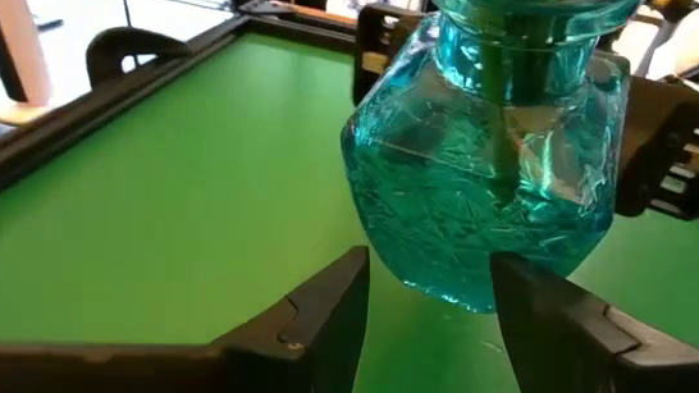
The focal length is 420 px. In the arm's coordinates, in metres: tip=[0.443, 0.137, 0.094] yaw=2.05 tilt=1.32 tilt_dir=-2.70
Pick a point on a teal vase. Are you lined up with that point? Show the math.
Teal vase: at (485, 124)
Going straight down, the gripper lands: below the image
Error right in the image ~ 0.007 m
Error up in the image ~ 0.014 m
Image right, in the arm's axes = (cos(yaw), sin(yaw)) = (cos(2.05), sin(2.05)) = (-0.461, 0.887)
Image up, in the arm's axes = (-sin(yaw), cos(yaw)) = (-0.887, -0.461)
Move = error right * image right + error up * image up = 0.007 * (-0.461, 0.887) + 0.014 * (-0.887, -0.461) = (-0.016, 0.000) m
Target = tip + move = (0.443, 0.137) + (-0.016, 0.000) = (0.427, 0.137) m
Distance to move = sqrt((-0.016)**2 + 0.000**2) = 0.016 m
Lined up (within 0.02 m)? 0.016 < 0.02, so yes
